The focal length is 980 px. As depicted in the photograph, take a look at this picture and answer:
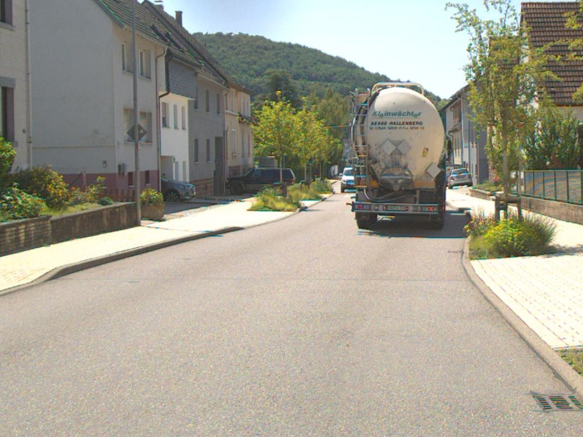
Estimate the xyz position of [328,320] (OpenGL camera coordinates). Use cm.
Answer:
(40, -106, -1079)

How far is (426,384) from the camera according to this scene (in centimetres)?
733

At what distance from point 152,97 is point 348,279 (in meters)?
31.5

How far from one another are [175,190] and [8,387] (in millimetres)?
39757

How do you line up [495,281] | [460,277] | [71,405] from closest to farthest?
[71,405] < [495,281] < [460,277]

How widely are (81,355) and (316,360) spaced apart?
6.90ft

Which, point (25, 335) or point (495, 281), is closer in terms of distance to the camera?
point (25, 335)

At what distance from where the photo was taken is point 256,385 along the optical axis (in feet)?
24.5

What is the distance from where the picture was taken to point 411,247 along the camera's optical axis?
21378 mm

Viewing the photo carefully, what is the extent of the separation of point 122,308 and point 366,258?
7.47m

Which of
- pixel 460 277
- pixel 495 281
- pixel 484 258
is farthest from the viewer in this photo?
pixel 484 258

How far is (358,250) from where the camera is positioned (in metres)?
20.8

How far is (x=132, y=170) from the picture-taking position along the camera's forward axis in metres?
41.6

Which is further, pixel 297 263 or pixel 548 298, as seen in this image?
pixel 297 263

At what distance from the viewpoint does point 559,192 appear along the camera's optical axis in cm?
2893

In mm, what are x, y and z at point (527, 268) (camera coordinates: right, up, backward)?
(3827, -784, -15705)

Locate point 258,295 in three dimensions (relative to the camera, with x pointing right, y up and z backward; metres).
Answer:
(-0.43, -0.98, -13.26)

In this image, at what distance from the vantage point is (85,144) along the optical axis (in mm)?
39373

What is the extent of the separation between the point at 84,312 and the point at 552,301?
5.56 m

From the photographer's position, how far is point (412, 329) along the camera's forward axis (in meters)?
10.1

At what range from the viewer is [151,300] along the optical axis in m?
13.1

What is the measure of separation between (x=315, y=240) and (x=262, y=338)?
13977mm

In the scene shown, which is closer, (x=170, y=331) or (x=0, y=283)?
(x=170, y=331)
